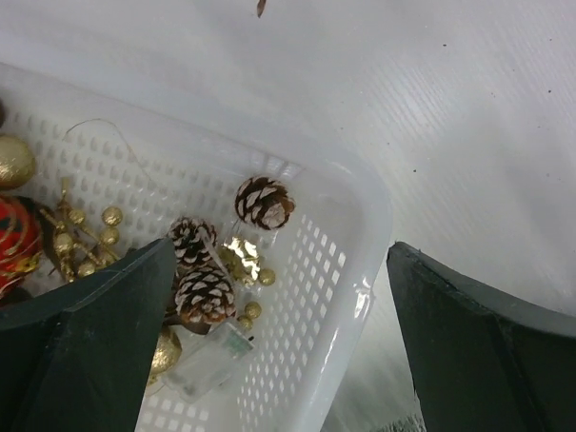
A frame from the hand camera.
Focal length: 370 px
what's the x/y/z offset of the gold glitter ball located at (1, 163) from the fingertips in centimeters? camera axes: x right, y down, z forward
Answer: (-18.3, -4.6, 9.5)
Can you work out the 3D position of the red bauble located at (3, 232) relative to the camera? Please use x right, y down, z forward and give the numbers in centimeters.
Answer: (-17.3, 1.8, 23.3)
